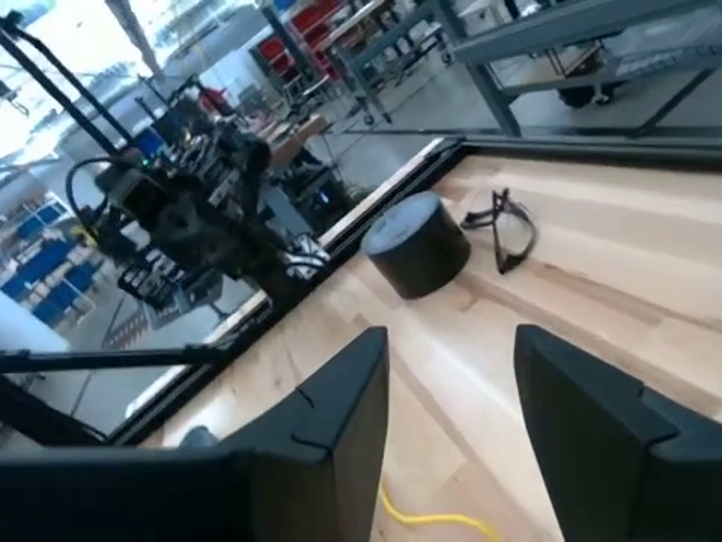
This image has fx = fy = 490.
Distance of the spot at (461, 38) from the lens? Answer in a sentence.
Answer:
Seen from the camera, the spot at (461, 38) lies at a depth of 2.017 m.
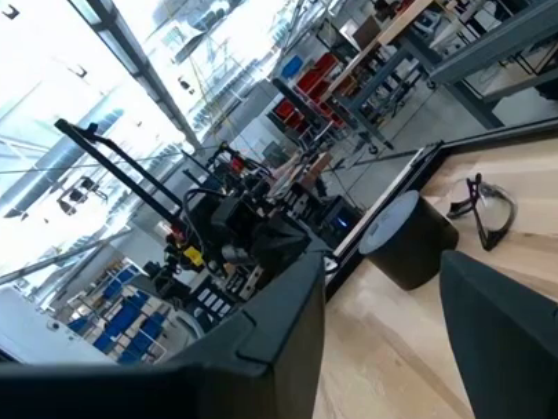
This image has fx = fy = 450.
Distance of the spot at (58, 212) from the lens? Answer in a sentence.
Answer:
Seen from the camera, the spot at (58, 212) lies at a depth of 4.853 m.
